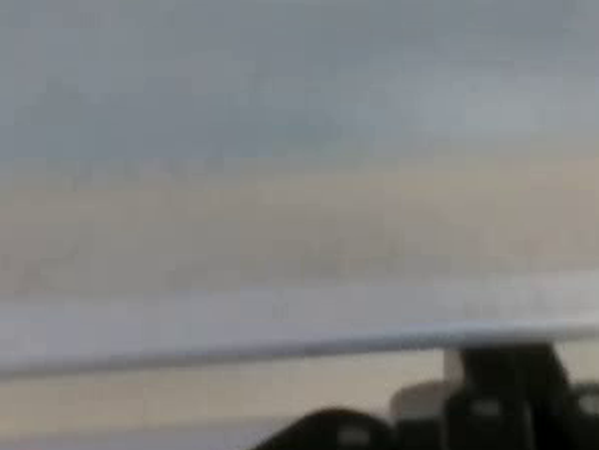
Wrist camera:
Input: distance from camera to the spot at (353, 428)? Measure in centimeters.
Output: 13.5
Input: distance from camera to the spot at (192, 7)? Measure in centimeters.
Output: 33.3
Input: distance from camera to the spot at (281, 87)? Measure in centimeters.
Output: 32.7
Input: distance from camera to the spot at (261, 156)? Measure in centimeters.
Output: 32.2
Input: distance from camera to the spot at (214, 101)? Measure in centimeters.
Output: 32.5
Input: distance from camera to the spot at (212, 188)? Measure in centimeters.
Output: 31.7
